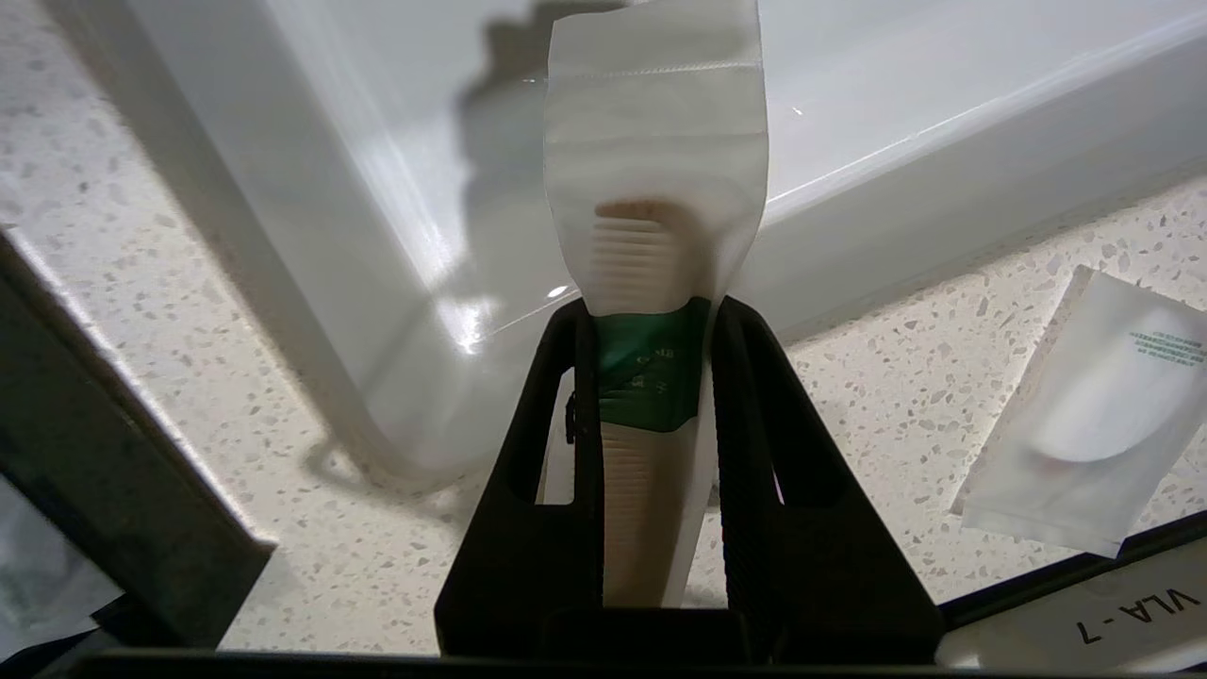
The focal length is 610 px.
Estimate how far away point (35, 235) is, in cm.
18.2
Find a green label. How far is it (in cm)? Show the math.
Pixel: (652, 342)
Endpoints: (652, 314), (658, 431)
Apparent span = sqrt((658 - 652)^2 + (431 - 314)^2) = 117 px
Real span ≈ 2.4 cm
Depth = focal length * real span / apparent span = 610 * 2.4 / 117 = 12.5 cm
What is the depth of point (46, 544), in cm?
17.1
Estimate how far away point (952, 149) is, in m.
0.297
